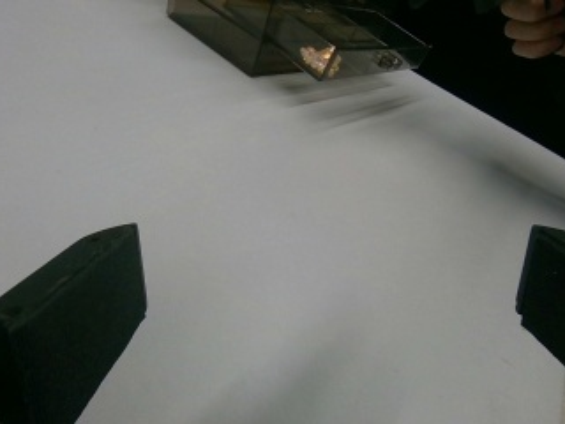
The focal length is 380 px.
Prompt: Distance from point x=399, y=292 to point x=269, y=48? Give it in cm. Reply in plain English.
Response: Going straight from point x=269, y=48 to point x=399, y=292 covers 25.5 cm.

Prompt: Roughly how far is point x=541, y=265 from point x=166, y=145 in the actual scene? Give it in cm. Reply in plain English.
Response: Taking depth into account, point x=541, y=265 and point x=166, y=145 are 21.6 cm apart.

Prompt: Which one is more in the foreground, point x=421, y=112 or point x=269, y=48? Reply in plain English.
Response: Between point x=421, y=112 and point x=269, y=48, the one more in the foreground is point x=269, y=48.

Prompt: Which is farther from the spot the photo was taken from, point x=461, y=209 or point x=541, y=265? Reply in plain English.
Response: Out of point x=461, y=209 and point x=541, y=265, the one further from the camera is point x=461, y=209.

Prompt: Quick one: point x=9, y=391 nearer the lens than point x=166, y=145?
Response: yep

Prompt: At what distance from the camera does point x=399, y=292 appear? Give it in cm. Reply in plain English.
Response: Point x=399, y=292 has a depth from the camera of 21.4 cm.

